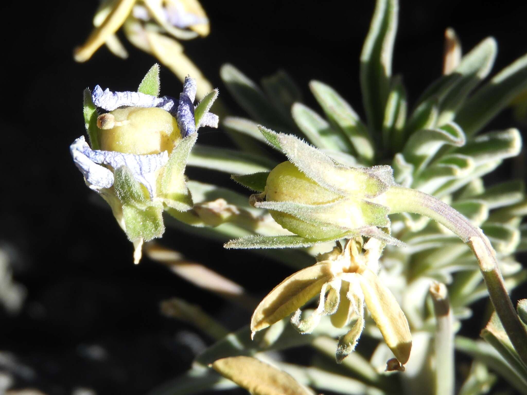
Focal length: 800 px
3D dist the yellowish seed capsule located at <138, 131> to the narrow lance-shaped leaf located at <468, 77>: 3.1 centimeters.
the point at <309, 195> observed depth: 4.9 centimeters.
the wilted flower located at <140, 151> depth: 5.1 centimeters.
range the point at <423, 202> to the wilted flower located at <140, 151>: 1.8 centimeters.
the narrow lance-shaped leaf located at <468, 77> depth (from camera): 6.7 centimeters.
